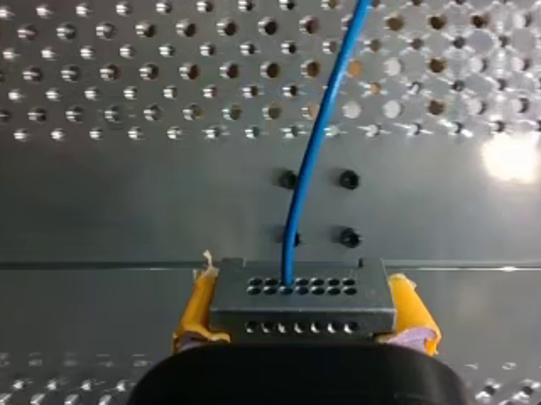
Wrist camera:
<question>From where this photo was taken, how far away is the surface at <151, 216>?</question>
<answer>It's 27.1 centimetres away.</answer>
<question>how far away is the surface at <93, 341> from the surface at <100, 257></question>
<answer>About 4.9 centimetres apart.</answer>
<question>From where this photo was taken, how far away is the surface at <146, 319>?</question>
<answer>Approximately 28.0 centimetres.</answer>
<question>How far is the surface at <93, 341> from me, looking through this camera?</question>
<answer>The camera is 28.5 centimetres from the surface at <93, 341>.</answer>
